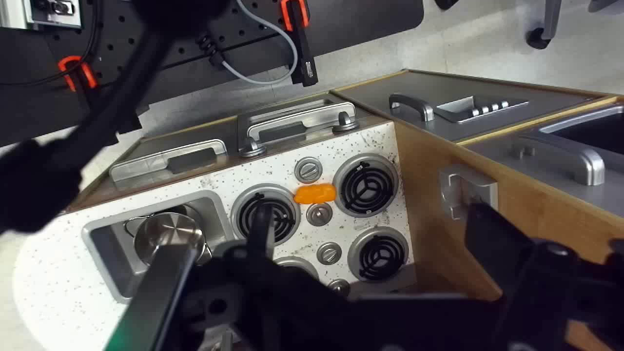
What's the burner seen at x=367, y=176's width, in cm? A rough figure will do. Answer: My estimate is 12 centimeters.
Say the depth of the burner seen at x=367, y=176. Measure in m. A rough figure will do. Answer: The depth is 0.67 meters.
